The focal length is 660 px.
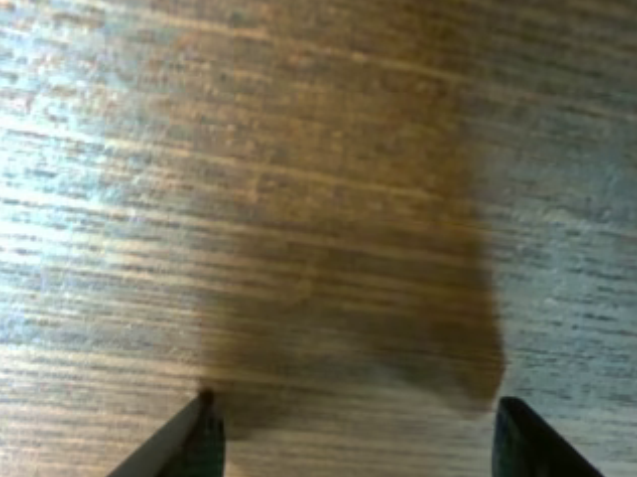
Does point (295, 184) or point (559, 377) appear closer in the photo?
point (295, 184)

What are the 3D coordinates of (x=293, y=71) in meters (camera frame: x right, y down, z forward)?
(-0.003, -0.017, 0.067)

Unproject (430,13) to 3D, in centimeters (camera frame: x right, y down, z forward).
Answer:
(1.1, -2.2, 6.3)

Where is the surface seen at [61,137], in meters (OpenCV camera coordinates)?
(-0.027, -0.011, 0.071)

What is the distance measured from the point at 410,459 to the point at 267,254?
0.049 meters

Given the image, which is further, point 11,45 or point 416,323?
point 416,323

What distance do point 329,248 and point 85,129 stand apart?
0.101ft

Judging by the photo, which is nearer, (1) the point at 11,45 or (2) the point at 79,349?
(1) the point at 11,45

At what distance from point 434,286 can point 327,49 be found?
0.035m

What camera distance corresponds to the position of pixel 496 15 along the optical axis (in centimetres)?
6.3

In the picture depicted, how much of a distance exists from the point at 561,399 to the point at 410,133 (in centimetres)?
5.4

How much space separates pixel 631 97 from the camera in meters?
0.068

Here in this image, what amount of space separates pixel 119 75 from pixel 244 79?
13mm

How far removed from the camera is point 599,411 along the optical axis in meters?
0.102

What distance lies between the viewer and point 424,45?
0.065 metres

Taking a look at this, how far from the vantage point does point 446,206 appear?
7.7cm

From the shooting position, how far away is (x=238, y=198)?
76 millimetres

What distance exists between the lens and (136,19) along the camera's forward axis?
63 mm

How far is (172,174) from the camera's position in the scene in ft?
0.244

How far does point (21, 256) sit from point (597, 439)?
0.298 ft

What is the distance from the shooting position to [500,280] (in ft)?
0.278
